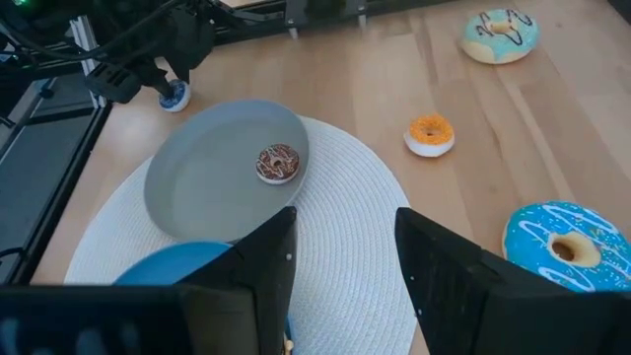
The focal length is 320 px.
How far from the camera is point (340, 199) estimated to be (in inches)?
12.93

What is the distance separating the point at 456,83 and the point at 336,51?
0.17 m

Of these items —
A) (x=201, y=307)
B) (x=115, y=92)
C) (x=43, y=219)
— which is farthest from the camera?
(x=43, y=219)

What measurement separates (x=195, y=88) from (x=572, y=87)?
48.5 centimetres

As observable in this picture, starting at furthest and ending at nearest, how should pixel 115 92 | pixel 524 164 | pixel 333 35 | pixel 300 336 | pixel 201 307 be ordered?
pixel 333 35 → pixel 115 92 → pixel 524 164 → pixel 300 336 → pixel 201 307

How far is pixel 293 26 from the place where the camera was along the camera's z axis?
1.584 feet

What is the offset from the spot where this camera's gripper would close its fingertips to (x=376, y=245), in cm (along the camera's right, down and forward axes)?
(4.7, 4.4, 18.7)

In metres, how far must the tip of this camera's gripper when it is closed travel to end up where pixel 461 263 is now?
0.05

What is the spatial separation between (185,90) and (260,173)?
205mm

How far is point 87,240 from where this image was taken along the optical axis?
36.9cm

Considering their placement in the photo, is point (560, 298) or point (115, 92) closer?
point (560, 298)

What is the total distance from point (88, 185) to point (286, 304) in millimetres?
437

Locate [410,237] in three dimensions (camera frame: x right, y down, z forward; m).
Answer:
(0.028, 0.017, 0.091)

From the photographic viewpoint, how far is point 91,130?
0.48 m

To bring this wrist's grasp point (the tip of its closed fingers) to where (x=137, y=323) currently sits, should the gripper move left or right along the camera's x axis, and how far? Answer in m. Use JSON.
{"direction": "left", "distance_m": 0.031}

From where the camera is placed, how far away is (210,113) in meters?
0.41

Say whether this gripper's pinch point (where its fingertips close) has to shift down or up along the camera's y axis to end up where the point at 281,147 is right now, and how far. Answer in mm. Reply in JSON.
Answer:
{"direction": "up", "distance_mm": 52}

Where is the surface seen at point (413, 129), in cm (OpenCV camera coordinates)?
(10.5, -5.0, 33.7)

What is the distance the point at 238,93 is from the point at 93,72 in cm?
17.2

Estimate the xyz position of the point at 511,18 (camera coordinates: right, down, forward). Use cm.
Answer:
(23.8, -19.2, 38.4)

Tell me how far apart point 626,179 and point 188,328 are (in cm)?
38.4

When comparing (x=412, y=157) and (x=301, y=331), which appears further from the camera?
(x=412, y=157)

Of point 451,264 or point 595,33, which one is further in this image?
point 595,33

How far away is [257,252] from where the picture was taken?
0.07 meters

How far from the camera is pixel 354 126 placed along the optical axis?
381 mm

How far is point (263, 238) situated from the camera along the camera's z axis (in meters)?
0.08

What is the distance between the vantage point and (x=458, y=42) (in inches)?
16.59
